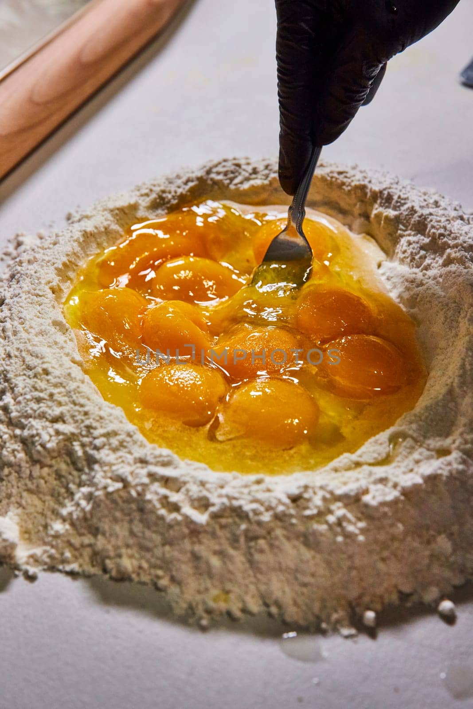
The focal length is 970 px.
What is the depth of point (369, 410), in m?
0.428
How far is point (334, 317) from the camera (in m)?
0.457
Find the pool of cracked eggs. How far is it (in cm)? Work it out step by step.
Location: (245, 339)
Edge pixels: (69, 296), (424, 381)
Size in pixels = √((424 − 69)² + (381 − 296)²) = 365 px
Physical size ≈ 16.8 cm
Depth = focal length × physical size / size in pixels = 970 × 16.8 / 365 = 44.6 cm
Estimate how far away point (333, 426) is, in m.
0.421
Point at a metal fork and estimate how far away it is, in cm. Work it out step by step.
Location: (289, 243)
Edge pixels: (272, 289), (319, 147)
Size in pixels = √((319 − 272)² + (289 − 147)²) = 150 px
Physical size ≈ 7.4 cm
Depth = focal length × physical size / size in pixels = 970 × 7.4 / 150 = 47.9 cm
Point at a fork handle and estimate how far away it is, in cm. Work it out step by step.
Location: (302, 191)
Edge pixels: (292, 226), (317, 145)
Size in pixels = √((317 − 292)² + (226 − 145)²) = 85 px
Physical size ≈ 4.1 cm
Depth = focal length × physical size / size in pixels = 970 × 4.1 / 85 = 46.8 cm
